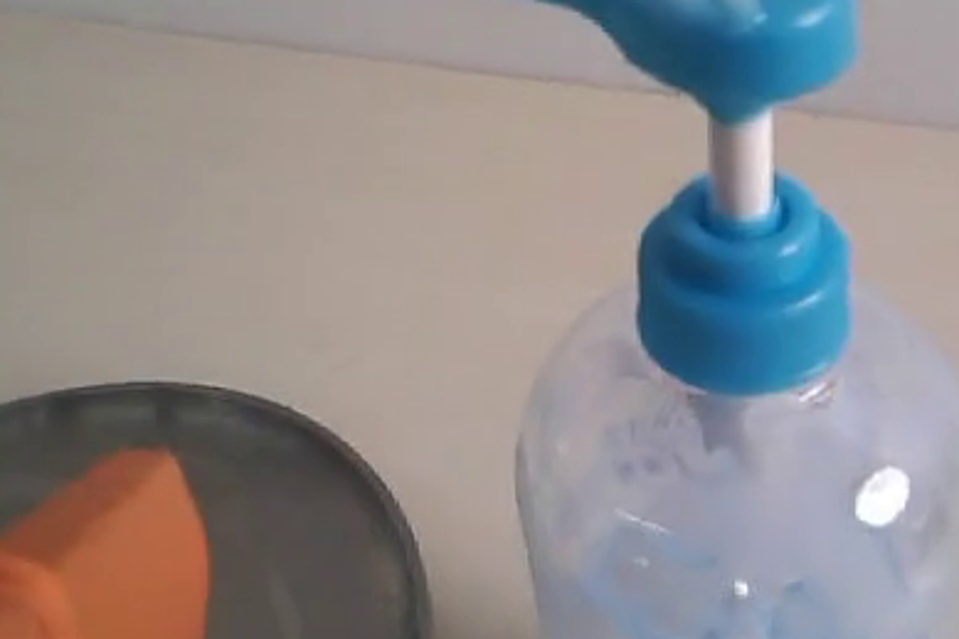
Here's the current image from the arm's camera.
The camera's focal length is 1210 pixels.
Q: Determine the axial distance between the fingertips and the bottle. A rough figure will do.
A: 7 cm
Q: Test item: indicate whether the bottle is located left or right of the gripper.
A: right
